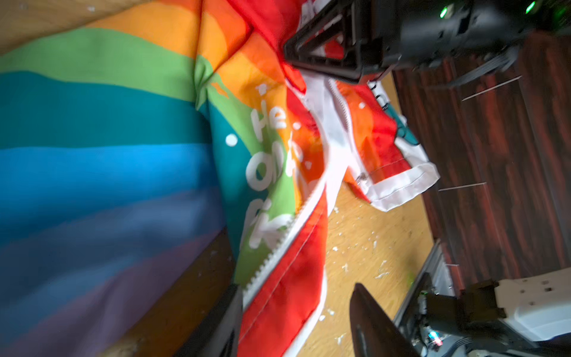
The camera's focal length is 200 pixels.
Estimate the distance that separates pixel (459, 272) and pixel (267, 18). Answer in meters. around 0.802m
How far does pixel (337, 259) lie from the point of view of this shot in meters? around 0.266m
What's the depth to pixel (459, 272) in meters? around 0.623m
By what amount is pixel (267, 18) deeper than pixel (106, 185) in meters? around 0.091m
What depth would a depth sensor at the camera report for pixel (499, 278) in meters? around 0.562m
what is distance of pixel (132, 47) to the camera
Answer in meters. around 0.133m
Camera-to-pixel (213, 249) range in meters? around 0.157m
